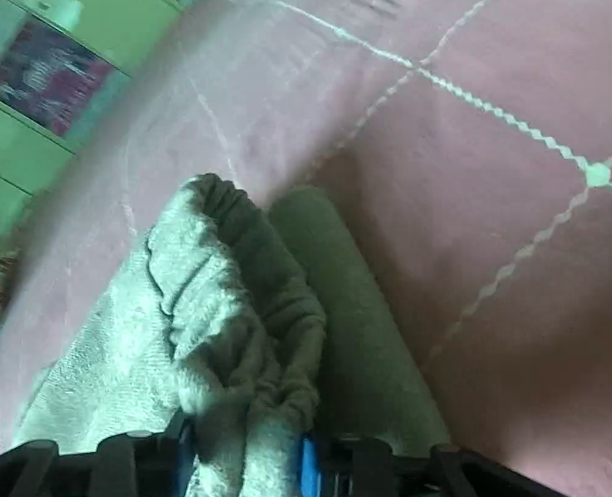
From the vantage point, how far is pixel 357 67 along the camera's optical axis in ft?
1.022

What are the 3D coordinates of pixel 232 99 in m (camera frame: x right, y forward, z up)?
(-0.073, 0.456, 0.157)

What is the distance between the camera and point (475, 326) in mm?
147

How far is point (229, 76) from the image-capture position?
1.663ft

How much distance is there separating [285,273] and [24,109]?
1.946 m

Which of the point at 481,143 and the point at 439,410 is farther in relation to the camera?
the point at 481,143

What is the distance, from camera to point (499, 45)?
0.698 feet

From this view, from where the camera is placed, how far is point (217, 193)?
187mm

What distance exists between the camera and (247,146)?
369 millimetres

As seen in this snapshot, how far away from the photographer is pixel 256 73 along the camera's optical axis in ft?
1.466

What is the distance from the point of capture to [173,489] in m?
0.090

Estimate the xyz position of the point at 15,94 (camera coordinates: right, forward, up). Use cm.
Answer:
(-117.5, 155.8, 69.4)

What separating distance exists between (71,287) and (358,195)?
0.476 meters

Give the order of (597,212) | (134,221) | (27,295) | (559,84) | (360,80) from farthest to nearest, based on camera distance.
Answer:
(27,295), (134,221), (360,80), (559,84), (597,212)

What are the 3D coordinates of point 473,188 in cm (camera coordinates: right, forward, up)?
(7.0, 18.1, 2.6)

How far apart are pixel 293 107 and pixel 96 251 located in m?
0.344

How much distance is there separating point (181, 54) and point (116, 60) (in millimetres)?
1090

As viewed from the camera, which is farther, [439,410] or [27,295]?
[27,295]

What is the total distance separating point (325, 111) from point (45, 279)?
24.45 inches

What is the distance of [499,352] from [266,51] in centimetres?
42.1

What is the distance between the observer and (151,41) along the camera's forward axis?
1660 millimetres

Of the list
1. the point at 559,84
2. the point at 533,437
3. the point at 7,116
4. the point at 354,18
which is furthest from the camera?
the point at 7,116

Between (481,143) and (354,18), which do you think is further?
(354,18)
